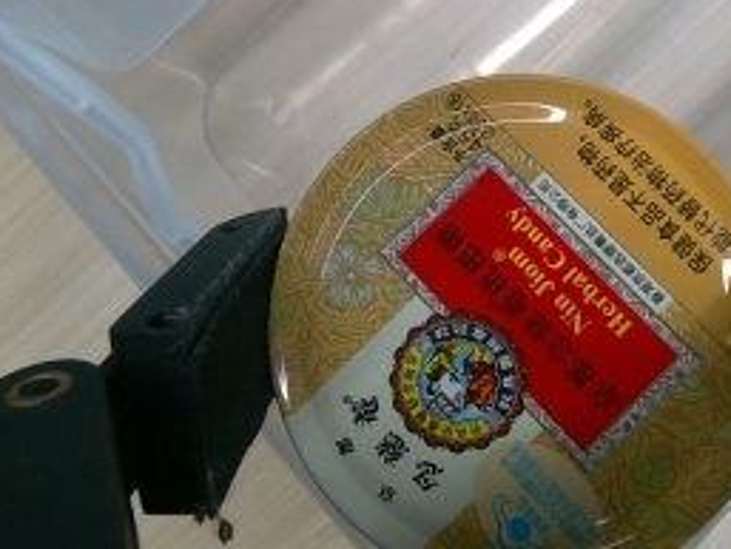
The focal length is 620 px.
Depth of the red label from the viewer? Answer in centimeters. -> It's 7.9 cm away.
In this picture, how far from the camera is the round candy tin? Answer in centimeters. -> The round candy tin sits about 7.9 cm away.
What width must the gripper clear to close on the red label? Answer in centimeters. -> roughly 1.4 cm
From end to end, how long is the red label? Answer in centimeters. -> Looks like 3.4 cm.
